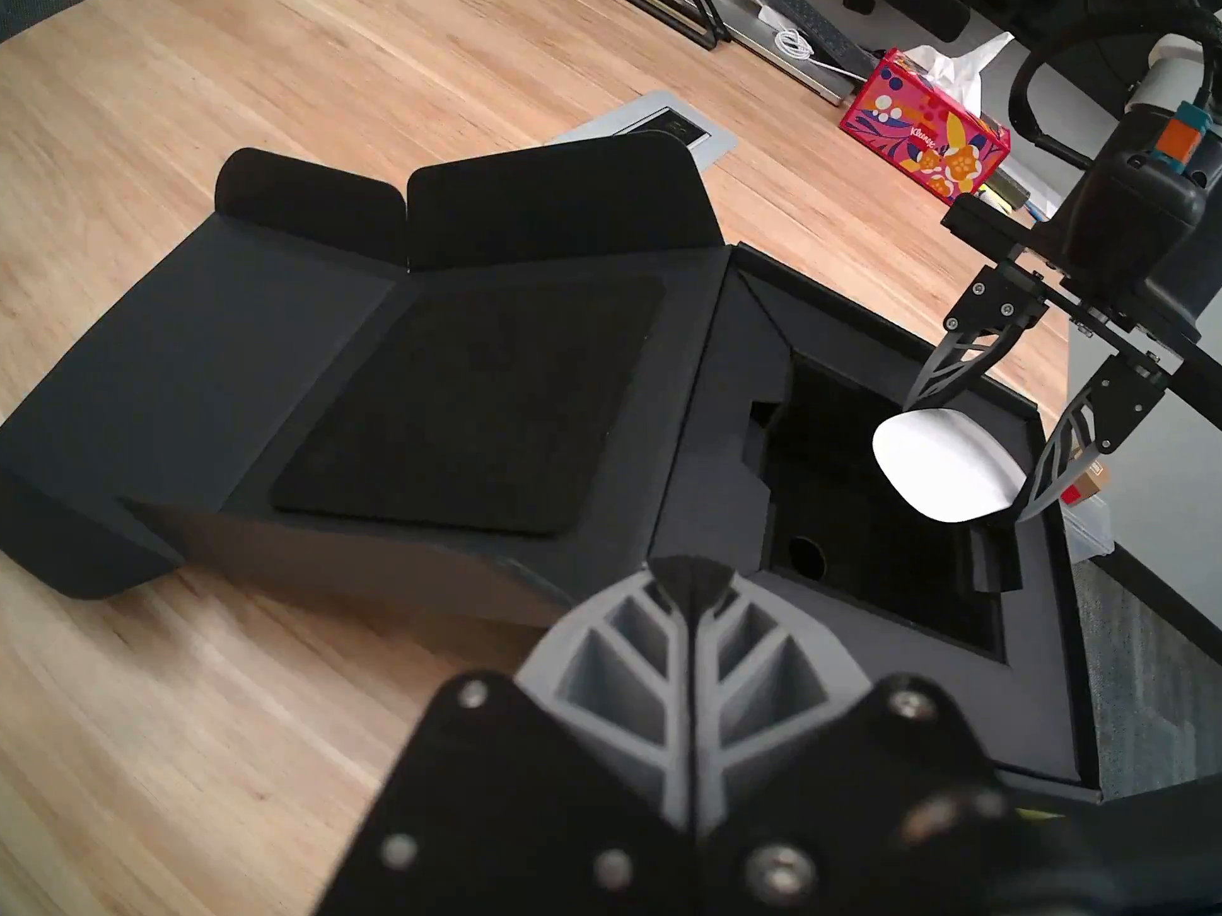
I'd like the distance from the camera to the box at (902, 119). 85.7 centimetres
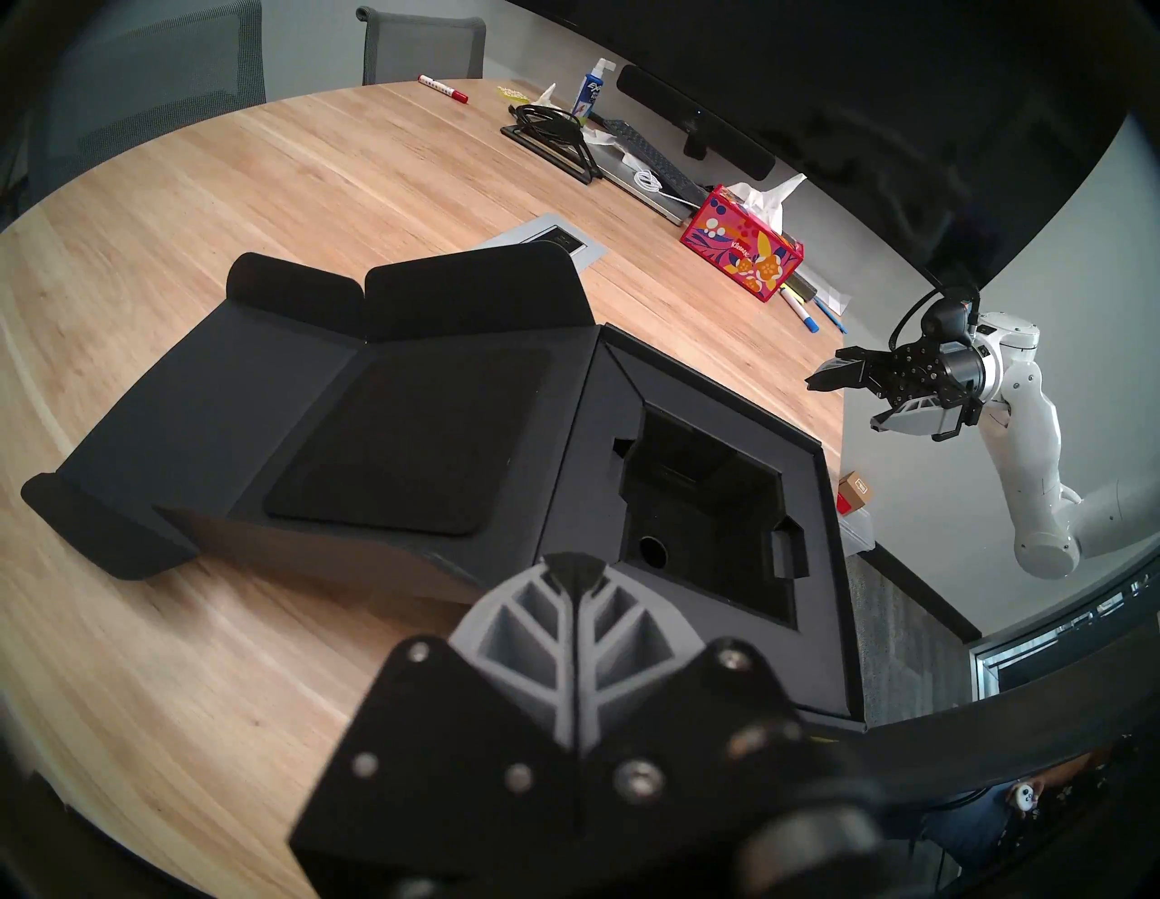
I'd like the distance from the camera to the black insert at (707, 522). 36.7 centimetres
